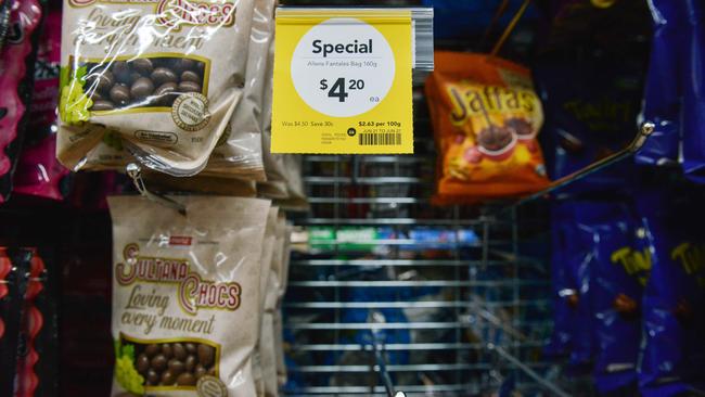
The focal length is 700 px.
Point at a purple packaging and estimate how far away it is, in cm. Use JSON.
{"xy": [616, 293], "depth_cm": 74.3}
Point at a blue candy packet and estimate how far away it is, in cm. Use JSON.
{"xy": [561, 285], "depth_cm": 79.1}
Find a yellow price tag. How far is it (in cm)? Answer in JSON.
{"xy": [343, 81], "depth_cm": 52.3}
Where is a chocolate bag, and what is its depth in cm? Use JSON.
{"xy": [580, 289], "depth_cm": 76.4}
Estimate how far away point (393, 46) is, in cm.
52.6
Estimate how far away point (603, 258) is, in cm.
75.3
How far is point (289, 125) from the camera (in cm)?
52.0
